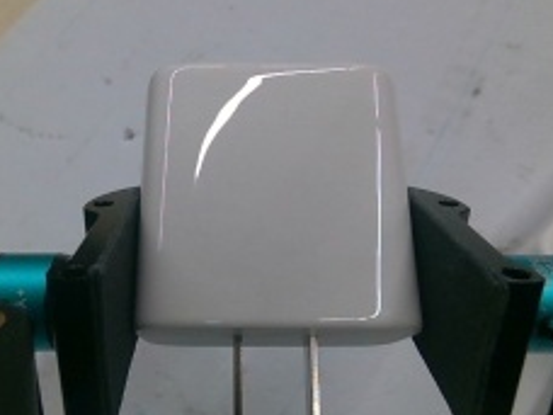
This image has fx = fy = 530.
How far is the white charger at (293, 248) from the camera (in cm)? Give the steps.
Actual size: about 4.9 cm
Edge pixels: (139, 248), (411, 248)
Size in the image = 411 - 139 = 272 px
Depth = focal length * actual size / size in the image = 530 * 4.9 / 272 = 9.5 cm
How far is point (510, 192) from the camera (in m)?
0.202
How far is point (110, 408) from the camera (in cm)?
8.2
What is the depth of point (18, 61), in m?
0.253
